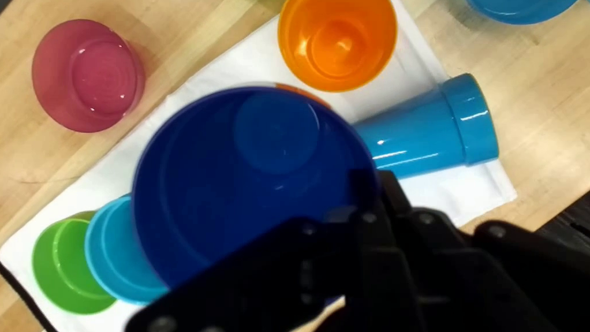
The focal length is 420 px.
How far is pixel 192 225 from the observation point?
20.2cm

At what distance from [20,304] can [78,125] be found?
26.6 cm

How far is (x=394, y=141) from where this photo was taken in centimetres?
38.5

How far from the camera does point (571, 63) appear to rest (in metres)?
0.432

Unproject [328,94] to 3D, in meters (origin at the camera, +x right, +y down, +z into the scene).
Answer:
(0.037, -0.080, 0.469)

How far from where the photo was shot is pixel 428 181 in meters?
0.473

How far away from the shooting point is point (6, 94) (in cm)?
51.8

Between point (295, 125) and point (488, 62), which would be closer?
point (295, 125)

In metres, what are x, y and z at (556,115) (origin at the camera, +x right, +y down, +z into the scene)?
(0.276, -0.053, 0.443)

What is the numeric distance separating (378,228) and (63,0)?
516mm

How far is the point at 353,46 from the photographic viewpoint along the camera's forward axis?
44.7cm

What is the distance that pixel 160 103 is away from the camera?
0.492m

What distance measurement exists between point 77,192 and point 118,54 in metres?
0.175

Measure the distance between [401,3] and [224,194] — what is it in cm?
32.7

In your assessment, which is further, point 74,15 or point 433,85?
point 74,15

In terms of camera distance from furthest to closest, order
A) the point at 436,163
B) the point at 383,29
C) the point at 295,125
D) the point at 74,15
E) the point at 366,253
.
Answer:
the point at 74,15, the point at 383,29, the point at 436,163, the point at 295,125, the point at 366,253

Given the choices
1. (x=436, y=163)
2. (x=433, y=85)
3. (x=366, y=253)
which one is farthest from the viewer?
(x=433, y=85)

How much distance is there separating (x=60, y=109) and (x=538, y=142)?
0.529 m

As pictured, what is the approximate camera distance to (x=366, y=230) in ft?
0.390

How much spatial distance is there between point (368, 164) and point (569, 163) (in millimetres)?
389

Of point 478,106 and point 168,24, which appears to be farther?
point 168,24

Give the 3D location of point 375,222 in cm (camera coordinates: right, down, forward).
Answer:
(2.4, 1.6, 12.4)

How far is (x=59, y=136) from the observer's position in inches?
20.38
